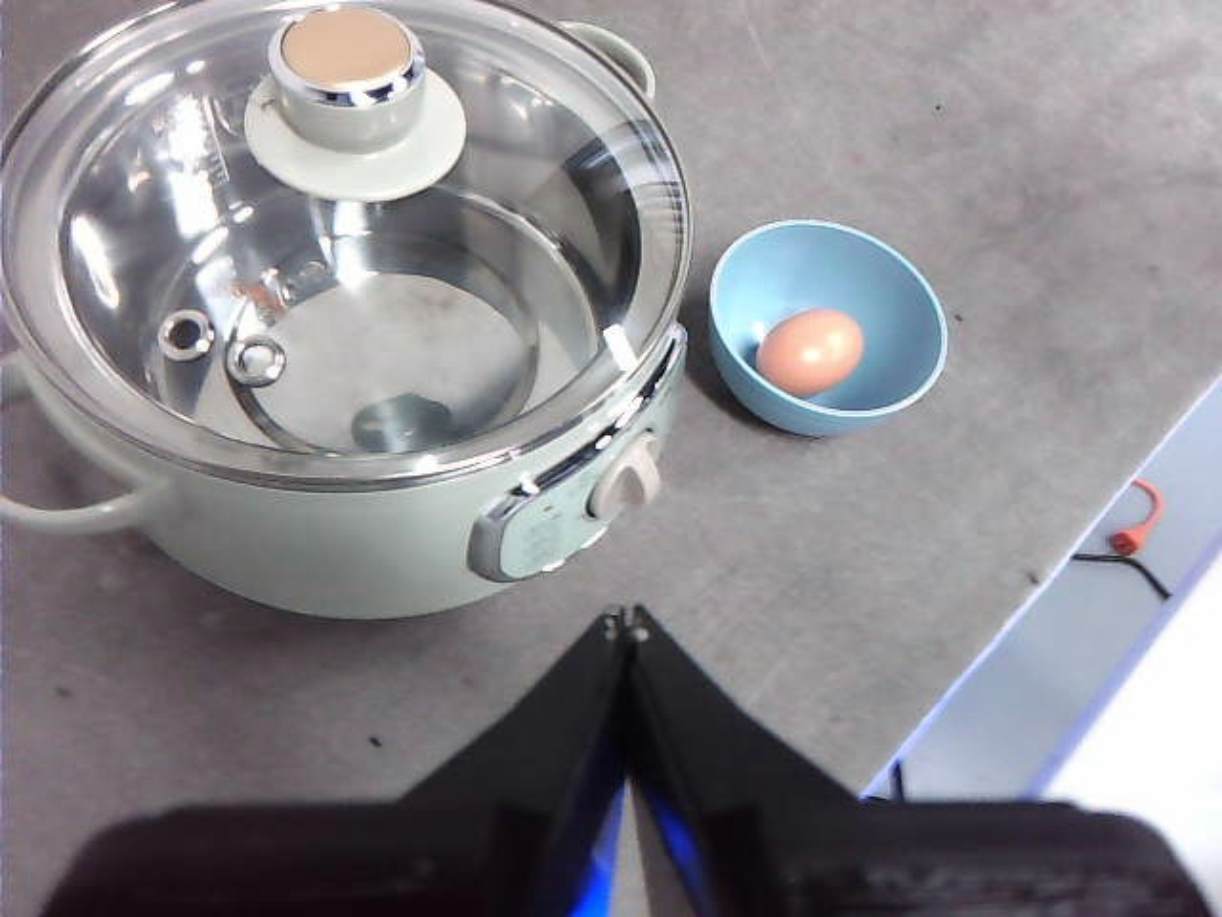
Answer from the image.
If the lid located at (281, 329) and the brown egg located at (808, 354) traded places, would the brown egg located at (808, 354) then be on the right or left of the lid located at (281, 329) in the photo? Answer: Left
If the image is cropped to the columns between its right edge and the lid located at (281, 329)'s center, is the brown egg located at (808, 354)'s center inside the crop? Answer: Yes
